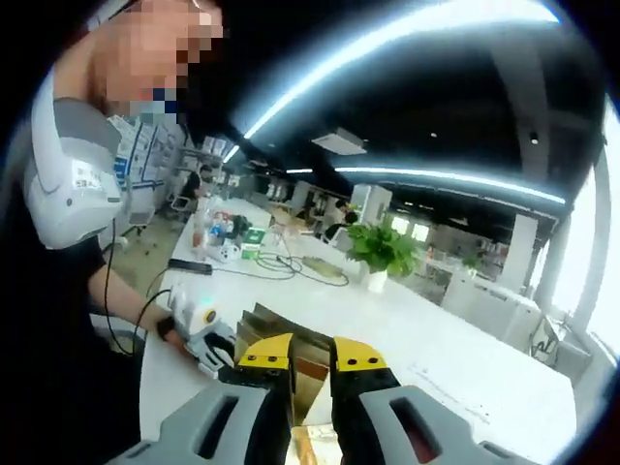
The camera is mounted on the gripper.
the point at <377, 90> camera distance:
220 centimetres
the point at <430, 146> camera distance:
306 centimetres
farther item, the point at <214, 227> vs the point at <271, 193>:
The point at <271, 193>
the point at <365, 99> distance from lens:
248 centimetres
the point at <407, 164> distance to camera:
409 centimetres
3D distance between the point at <365, 99> and the point at <430, 146>:
150 centimetres
